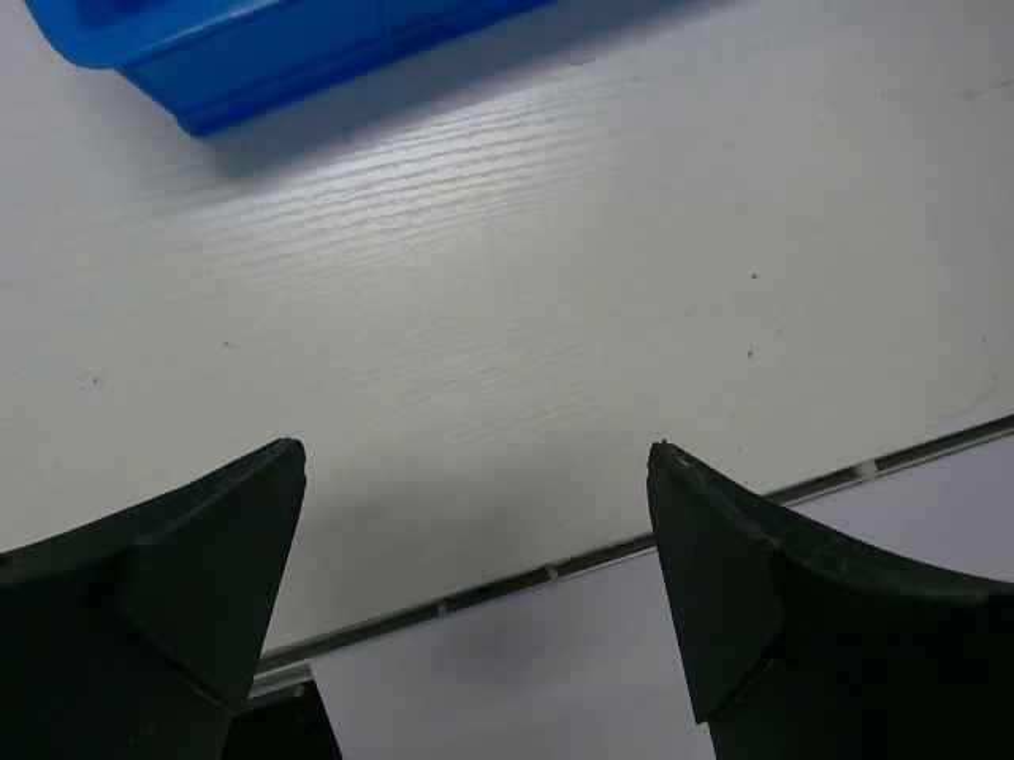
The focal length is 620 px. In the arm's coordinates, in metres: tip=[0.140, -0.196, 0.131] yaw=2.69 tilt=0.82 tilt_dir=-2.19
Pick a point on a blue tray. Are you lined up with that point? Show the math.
Blue tray: pixel (219, 62)
Where the gripper would land if lowered straight down: (435, 402)
Offset right in the image ≈ -0.075 m
Offset up in the image ≈ 0.120 m
Image right, in the arm's axes = (cos(yaw), sin(yaw)) = (cos(2.69), sin(2.69)) = (-0.900, 0.436)
Image up, in the arm's axes = (-sin(yaw), cos(yaw)) = (-0.436, -0.900)
Move = offset right × image right + offset up × image up = -0.075 × (-0.900, 0.436) + 0.120 × (-0.436, -0.900) = (0.015, -0.141) m
Goal = tip + move = (0.140, -0.196) + (0.015, -0.141) = (0.155, -0.337) m
Length of the move = √(0.015² + (-0.141)²) = 0.142 m
Lined up (within 0.02 m)? 0.142 ≥ 0.02, so no
